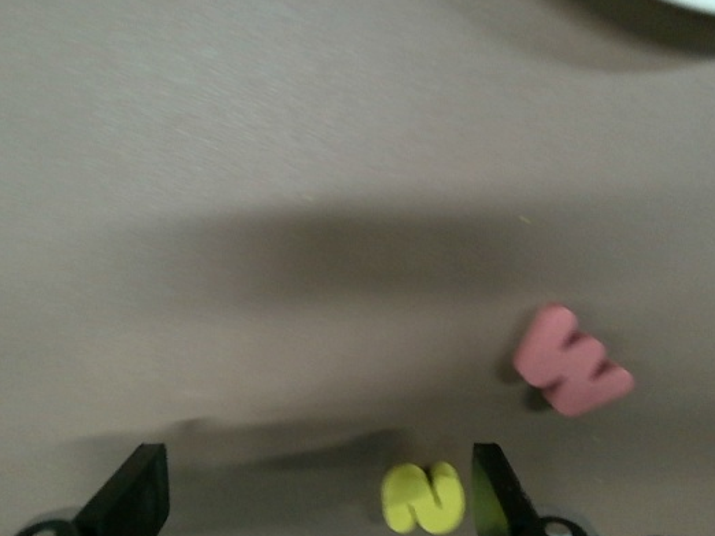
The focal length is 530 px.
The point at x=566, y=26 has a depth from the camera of 152 millimetres.
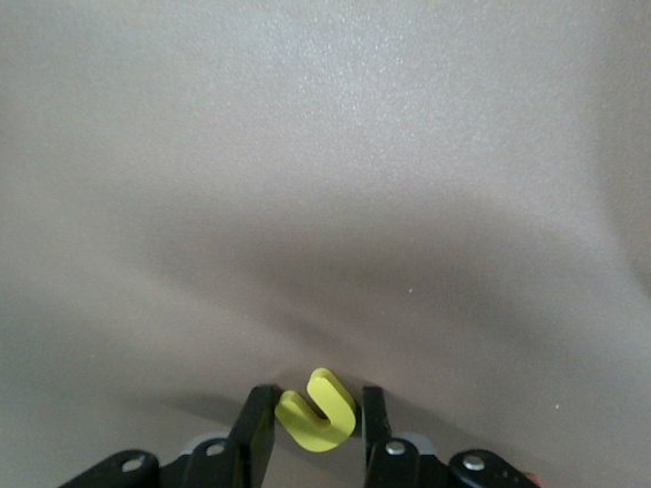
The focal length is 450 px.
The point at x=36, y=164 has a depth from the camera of 153 millimetres.
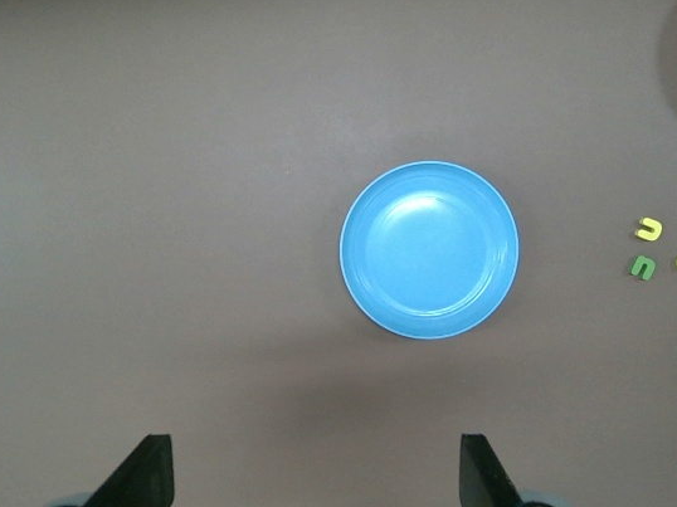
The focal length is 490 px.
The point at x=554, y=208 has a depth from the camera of 552 millimetres.
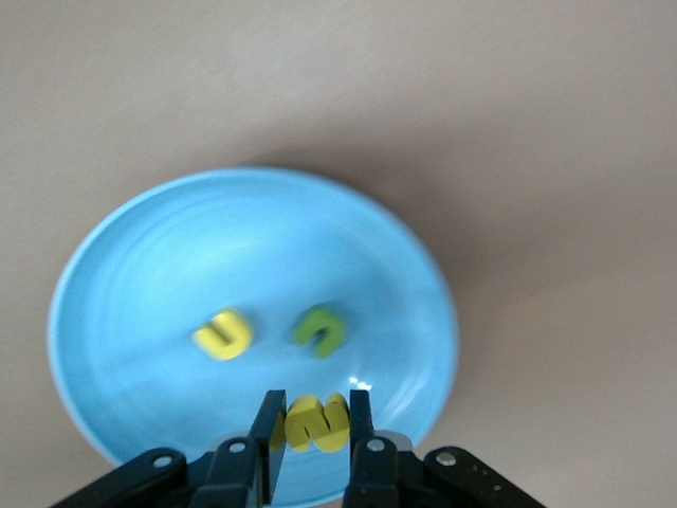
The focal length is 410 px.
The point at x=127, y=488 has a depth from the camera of 97 millimetres.
